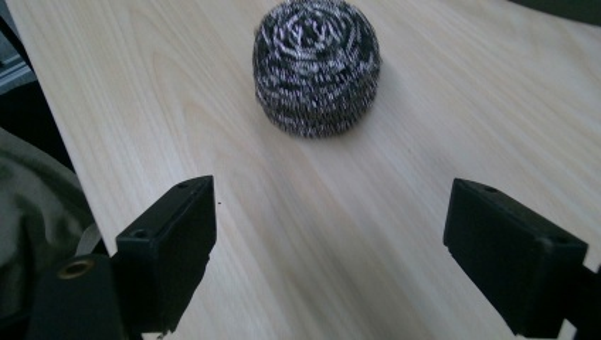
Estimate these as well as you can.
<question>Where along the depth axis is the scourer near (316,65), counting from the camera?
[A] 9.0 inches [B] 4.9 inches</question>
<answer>[B] 4.9 inches</answer>
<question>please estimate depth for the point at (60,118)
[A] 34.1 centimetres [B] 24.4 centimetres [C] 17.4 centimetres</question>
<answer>[C] 17.4 centimetres</answer>
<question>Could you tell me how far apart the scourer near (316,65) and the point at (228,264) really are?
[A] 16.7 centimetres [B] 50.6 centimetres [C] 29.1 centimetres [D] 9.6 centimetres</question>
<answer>[D] 9.6 centimetres</answer>
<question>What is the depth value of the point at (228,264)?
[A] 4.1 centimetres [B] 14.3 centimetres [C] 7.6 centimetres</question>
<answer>[B] 14.3 centimetres</answer>
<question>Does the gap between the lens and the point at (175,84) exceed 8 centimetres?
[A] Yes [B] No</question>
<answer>[A] Yes</answer>
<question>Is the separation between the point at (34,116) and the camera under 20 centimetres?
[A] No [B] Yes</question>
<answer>[A] No</answer>
